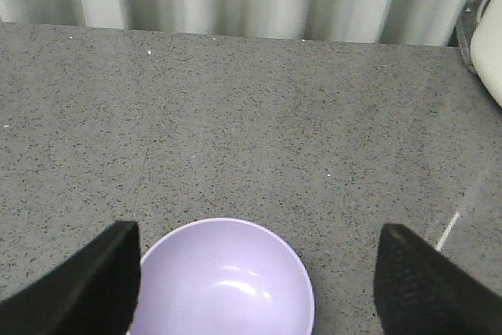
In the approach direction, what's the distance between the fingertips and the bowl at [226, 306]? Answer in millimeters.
199 mm
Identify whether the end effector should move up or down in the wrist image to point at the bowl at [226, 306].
down
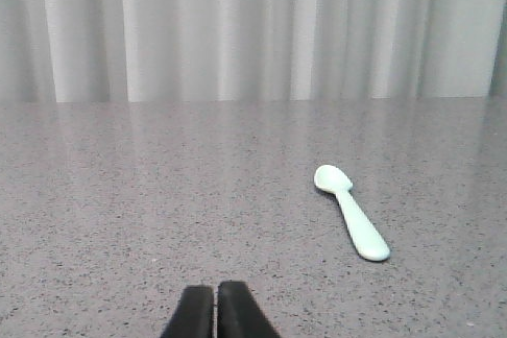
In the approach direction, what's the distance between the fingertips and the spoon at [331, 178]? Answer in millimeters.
342 mm
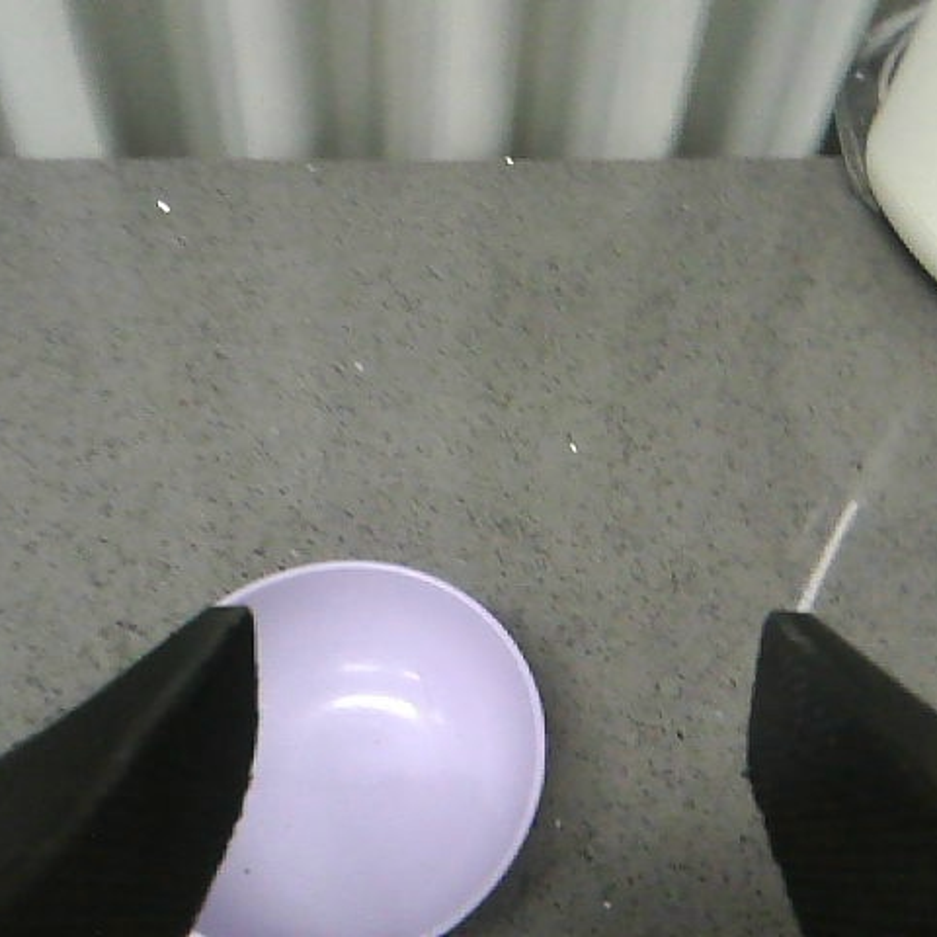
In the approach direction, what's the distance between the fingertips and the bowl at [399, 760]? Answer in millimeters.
187 mm
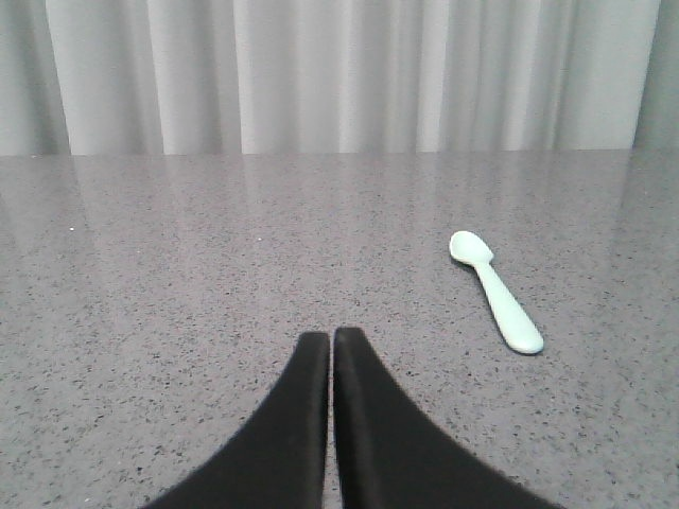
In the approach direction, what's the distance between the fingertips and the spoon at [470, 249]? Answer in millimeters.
288 mm
